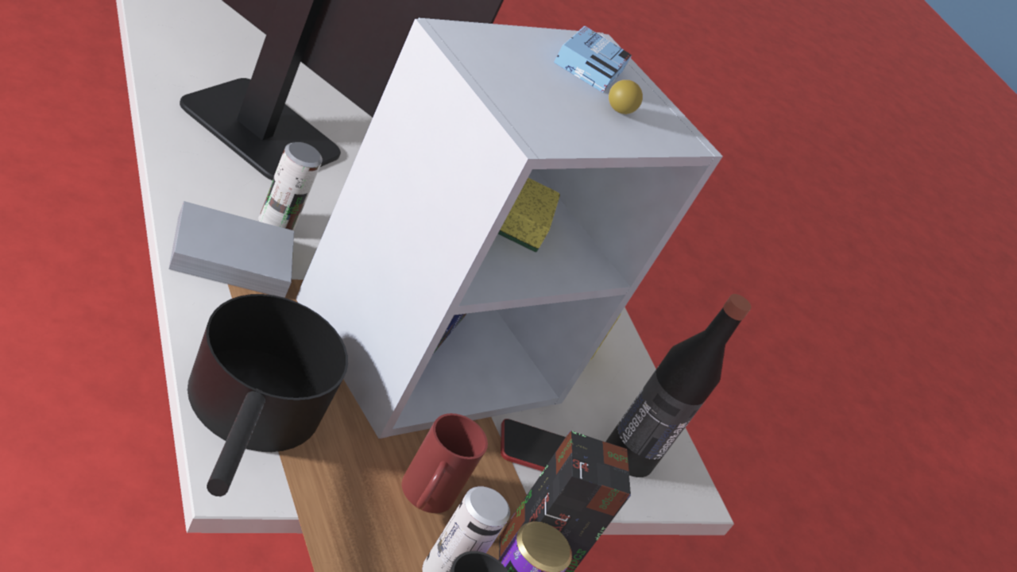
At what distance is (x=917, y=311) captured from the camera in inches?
148.69

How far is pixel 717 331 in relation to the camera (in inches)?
58.99

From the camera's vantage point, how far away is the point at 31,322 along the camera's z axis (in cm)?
223.3

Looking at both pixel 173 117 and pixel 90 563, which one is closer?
pixel 173 117

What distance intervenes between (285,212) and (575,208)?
0.405m

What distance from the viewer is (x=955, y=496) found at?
3092mm

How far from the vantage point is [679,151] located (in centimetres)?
138.7

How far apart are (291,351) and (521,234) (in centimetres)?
32.4

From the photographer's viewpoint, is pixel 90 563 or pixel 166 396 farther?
pixel 166 396

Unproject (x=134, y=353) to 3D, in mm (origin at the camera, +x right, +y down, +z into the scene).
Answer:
(-716, 130, 2283)

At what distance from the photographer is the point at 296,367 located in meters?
1.503

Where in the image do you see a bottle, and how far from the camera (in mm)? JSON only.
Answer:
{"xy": [676, 391], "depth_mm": 1534}

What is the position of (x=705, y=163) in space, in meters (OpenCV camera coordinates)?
(0.234, -0.146, 1.416)

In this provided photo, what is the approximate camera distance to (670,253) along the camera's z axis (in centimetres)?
340.7

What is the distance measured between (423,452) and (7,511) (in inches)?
35.47

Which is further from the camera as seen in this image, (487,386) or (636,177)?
(487,386)

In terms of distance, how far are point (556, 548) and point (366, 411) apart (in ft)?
1.085

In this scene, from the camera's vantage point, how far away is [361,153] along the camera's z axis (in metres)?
1.458

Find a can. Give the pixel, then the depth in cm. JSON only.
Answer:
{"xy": [469, 528], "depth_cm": 127.6}
